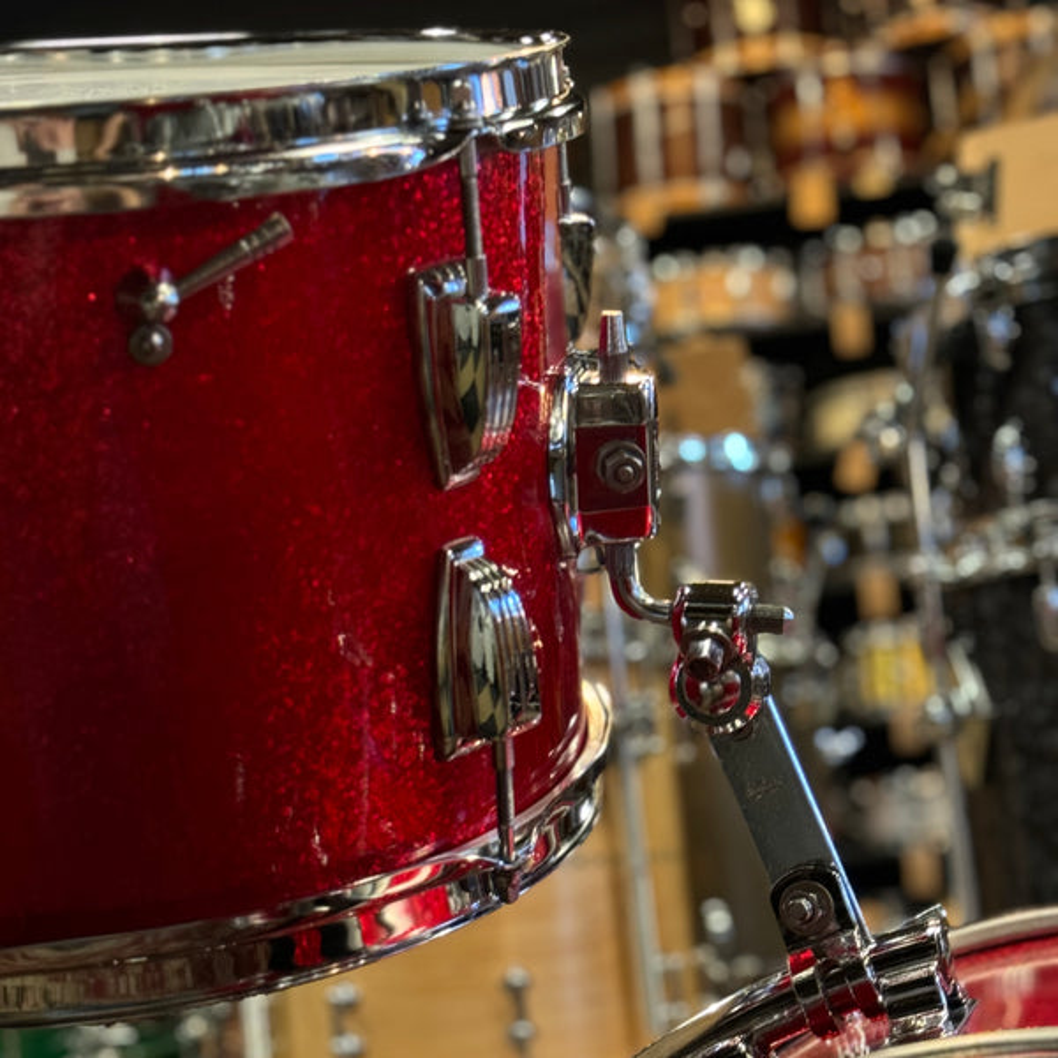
camera depth of the spot at pixel <579, 260>: 1022 mm
the drum lug casing at <468, 350> distance to camera: 900 mm
camera-to-drum tom holder distance: 953 mm
the spot at pixel <545, 750> distance from lens: 951 mm
the spot at pixel <50, 545> distance from lens: 873 mm
distance the drum tom holder at <741, 741> to the drum lug casing at <468, 350>: 153 mm
spatial distance the spot at pixel <50, 545> to the spot at pixel <693, 621>: 199 mm
camera-to-spot at pixel <693, 621> distance: 941 mm
